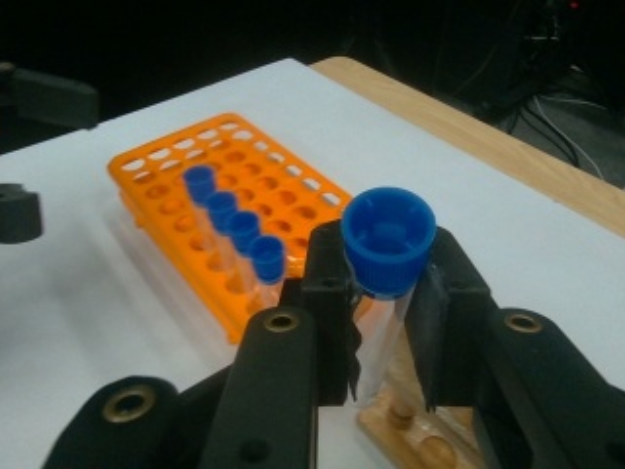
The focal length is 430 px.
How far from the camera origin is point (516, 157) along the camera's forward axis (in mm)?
458

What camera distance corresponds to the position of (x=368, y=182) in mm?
401

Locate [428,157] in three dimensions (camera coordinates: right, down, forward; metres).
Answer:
(0.119, -0.079, 0.427)

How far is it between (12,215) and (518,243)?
334 mm

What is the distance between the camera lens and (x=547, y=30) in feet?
5.182

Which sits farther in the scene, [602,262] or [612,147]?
[612,147]

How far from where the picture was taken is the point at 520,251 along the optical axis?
336mm

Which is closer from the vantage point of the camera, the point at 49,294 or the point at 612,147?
the point at 49,294

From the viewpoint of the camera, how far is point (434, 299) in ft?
0.249

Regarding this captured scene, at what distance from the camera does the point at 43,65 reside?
0.922 metres

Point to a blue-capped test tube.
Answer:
(387, 256)

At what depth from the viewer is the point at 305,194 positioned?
1.038 feet

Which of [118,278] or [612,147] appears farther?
[612,147]

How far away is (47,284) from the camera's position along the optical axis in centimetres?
32.4

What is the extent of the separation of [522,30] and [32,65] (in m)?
1.383

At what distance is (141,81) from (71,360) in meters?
0.985

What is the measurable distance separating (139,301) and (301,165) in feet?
0.518

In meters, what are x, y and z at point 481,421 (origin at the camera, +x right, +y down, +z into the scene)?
(0.030, 0.033, 0.073)
